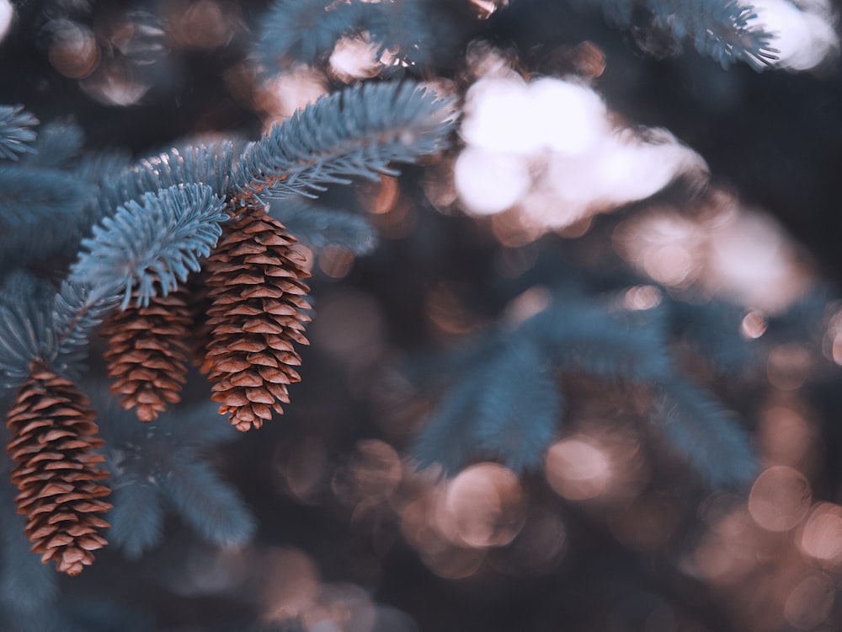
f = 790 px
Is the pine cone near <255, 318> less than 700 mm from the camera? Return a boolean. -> True
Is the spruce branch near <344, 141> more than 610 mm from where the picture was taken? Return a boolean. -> False
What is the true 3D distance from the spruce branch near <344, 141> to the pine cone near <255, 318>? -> Roughly 88 mm.
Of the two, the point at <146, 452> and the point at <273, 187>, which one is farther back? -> The point at <146, 452>.
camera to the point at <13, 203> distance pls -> Roughly 353 mm.
